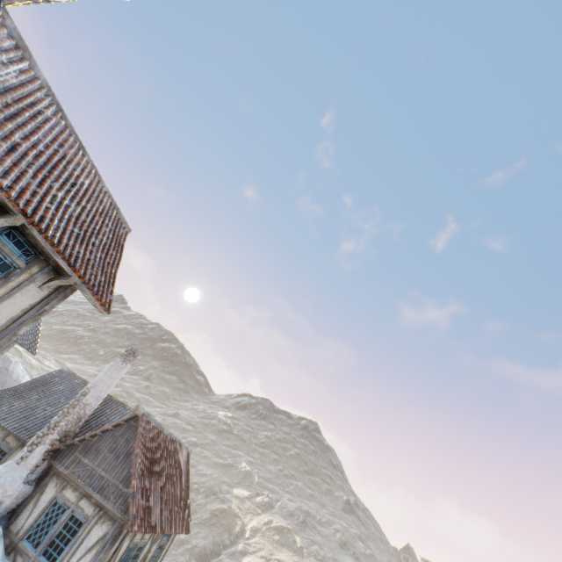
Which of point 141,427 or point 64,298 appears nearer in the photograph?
point 64,298

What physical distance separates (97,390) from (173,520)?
22.7ft

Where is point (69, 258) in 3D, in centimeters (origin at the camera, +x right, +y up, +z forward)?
(-468, 50, 623)

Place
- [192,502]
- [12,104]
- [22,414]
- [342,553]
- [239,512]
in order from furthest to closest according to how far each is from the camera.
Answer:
1. [342,553]
2. [239,512]
3. [192,502]
4. [22,414]
5. [12,104]

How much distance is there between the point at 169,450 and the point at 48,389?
23.3ft

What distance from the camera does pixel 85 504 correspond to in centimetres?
1009

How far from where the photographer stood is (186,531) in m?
14.3

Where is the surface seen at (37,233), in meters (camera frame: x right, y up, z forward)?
(-4.86, 0.95, 5.60)

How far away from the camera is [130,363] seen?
13.6m

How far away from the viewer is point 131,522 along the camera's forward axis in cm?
931

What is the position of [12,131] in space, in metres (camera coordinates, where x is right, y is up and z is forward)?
(-5.30, 2.96, 5.55)

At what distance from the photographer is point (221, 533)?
1535 inches

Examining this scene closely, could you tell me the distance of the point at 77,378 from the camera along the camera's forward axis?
52.3ft

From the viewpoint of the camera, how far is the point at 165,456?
1341 cm

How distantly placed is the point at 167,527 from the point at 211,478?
4852cm

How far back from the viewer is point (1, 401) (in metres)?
13.1

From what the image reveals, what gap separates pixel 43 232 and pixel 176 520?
47.6 feet

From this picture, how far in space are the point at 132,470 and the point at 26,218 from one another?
9.71 m

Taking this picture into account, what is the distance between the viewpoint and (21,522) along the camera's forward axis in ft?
32.1

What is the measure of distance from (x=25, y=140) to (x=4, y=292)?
315 cm

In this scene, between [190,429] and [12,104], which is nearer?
[12,104]

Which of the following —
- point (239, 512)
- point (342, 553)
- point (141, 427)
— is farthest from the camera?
point (342, 553)
